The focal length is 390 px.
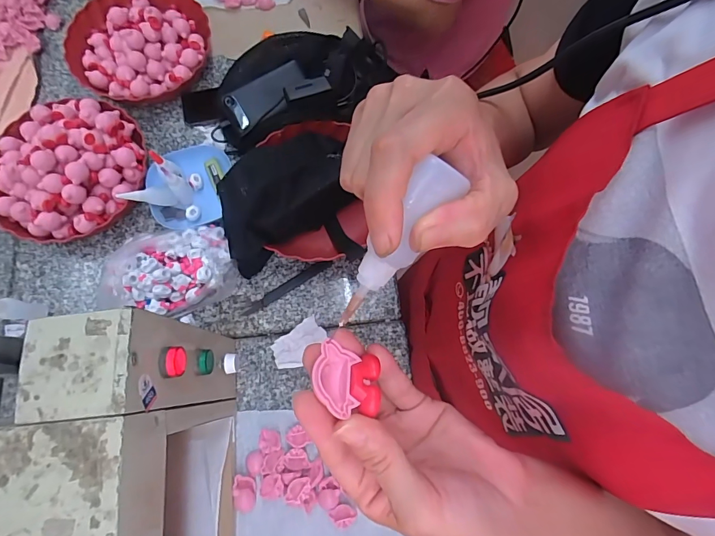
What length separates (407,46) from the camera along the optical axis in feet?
2.517

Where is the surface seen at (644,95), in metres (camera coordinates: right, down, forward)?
(0.146, -0.088, 0.199)

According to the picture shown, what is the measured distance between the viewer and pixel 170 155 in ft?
2.098

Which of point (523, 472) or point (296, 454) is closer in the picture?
point (523, 472)

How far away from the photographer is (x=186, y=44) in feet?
2.286

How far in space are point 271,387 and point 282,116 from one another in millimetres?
420

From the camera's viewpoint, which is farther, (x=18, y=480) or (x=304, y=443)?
(x=304, y=443)

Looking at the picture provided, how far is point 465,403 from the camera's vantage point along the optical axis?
38.4 centimetres

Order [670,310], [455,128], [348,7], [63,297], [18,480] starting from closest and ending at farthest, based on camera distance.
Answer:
[455,128]
[670,310]
[18,480]
[63,297]
[348,7]

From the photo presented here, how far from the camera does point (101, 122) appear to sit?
0.601 m

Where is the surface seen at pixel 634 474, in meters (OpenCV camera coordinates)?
(0.140, 0.105, 0.199)

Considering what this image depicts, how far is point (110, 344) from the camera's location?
0.309 m

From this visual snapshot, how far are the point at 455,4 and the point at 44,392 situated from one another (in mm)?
770

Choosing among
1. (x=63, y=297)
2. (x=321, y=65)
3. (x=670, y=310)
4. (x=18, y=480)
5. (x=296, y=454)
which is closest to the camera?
(x=670, y=310)

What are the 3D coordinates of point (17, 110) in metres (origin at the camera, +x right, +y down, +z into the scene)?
(-0.599, -0.278, 0.691)

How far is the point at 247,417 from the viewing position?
0.559 m

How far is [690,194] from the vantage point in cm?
18.0

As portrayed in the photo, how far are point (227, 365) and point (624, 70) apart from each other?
0.494m

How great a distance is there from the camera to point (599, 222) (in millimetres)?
215

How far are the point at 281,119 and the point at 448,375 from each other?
0.465 metres

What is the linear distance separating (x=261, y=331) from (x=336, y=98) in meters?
0.396

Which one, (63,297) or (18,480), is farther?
(63,297)

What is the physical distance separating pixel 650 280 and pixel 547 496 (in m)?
0.123
